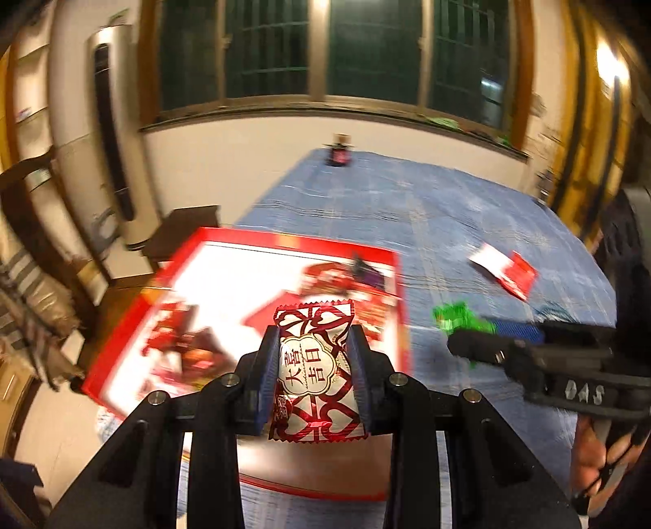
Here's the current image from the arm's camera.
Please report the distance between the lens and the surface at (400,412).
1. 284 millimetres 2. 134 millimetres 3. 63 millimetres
3
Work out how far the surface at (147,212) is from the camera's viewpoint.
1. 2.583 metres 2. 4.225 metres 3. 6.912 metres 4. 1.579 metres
4
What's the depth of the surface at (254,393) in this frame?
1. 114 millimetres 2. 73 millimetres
2
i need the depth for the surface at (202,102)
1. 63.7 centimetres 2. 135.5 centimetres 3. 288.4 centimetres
2
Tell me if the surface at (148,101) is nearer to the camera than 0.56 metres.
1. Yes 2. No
2
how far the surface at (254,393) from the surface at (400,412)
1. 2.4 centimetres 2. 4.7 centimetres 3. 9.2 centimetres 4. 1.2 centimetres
2
